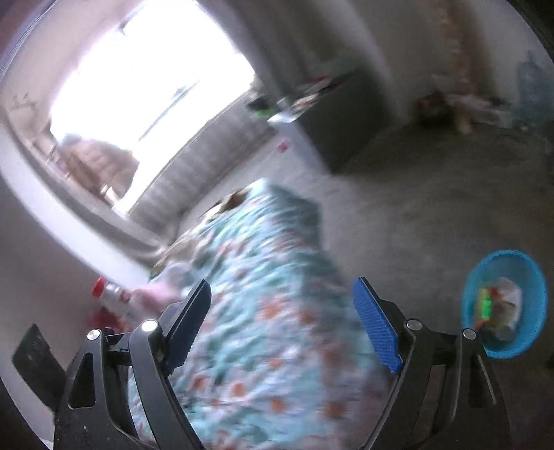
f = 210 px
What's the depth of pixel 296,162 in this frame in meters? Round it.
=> around 1.55 m
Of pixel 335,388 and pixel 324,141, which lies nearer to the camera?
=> pixel 335,388
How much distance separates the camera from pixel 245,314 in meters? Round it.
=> around 0.30 m
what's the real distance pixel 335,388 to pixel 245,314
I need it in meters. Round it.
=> around 0.17 m
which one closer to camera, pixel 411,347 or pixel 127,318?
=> pixel 411,347
